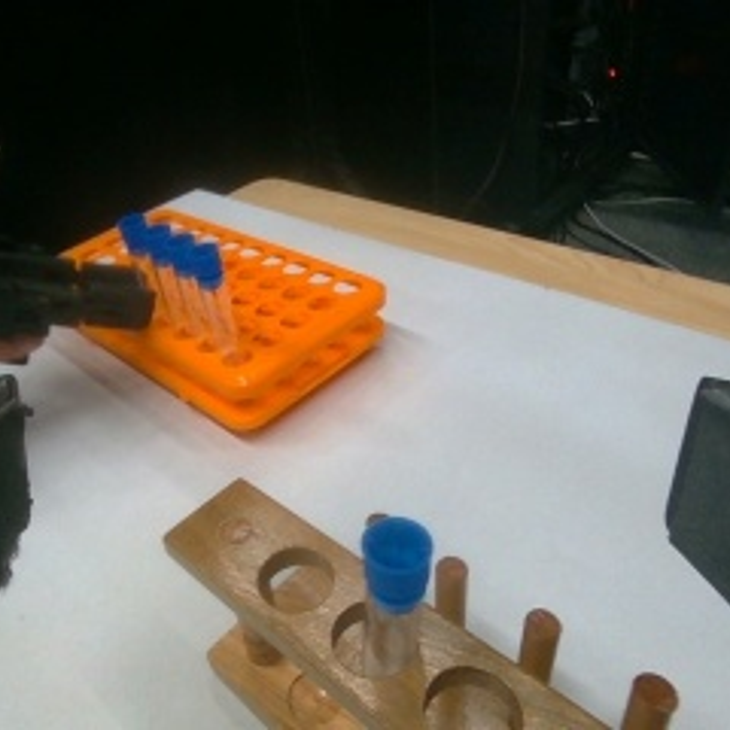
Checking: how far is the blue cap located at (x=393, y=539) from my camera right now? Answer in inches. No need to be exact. roughly 6 inches
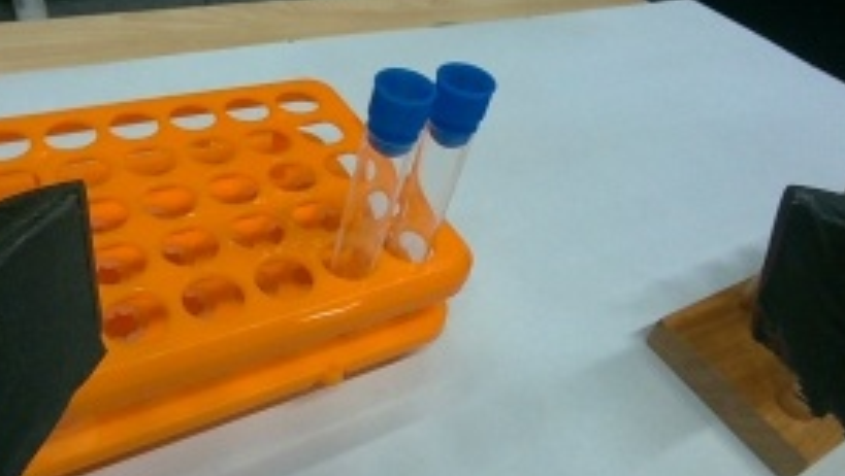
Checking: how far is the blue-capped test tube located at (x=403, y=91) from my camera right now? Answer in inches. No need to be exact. roughly 7 inches
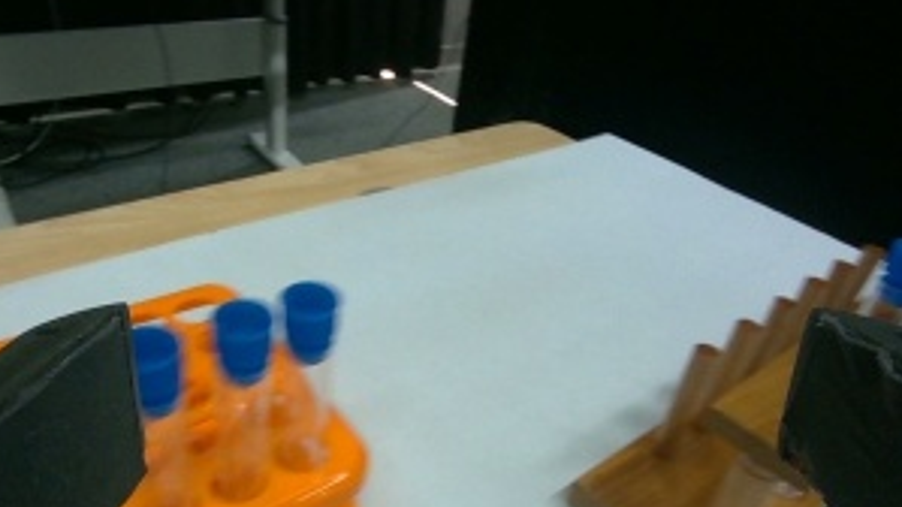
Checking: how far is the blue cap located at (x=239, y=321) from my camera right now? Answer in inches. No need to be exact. roughly 7 inches
